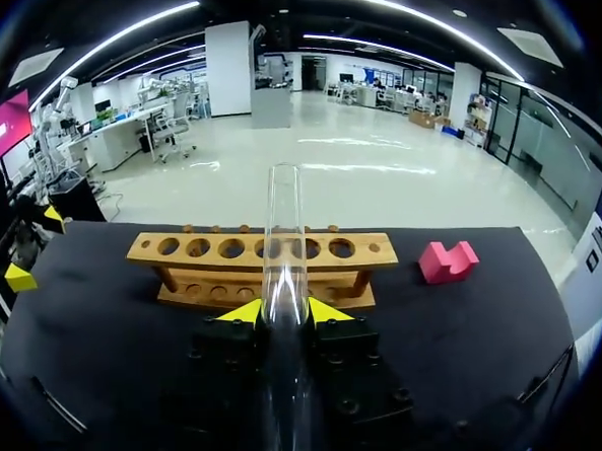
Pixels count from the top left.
[INFO] the pale wooden holed rack at pixel [203, 247] camera distance: 0.6 ft
[INFO] closer to viewer the surface at [360, 76] vs the surface at [215, 79]: the surface at [215, 79]
[INFO] distance camera to the surface at [323, 168]: 7.5 ft
[INFO] further back: the surface at [146, 73] or the surface at [377, 195]: the surface at [146, 73]
[INFO] point-to-point distance the surface at [146, 73]–the pale wooden holed rack at pixel [203, 247]: 23.8 ft
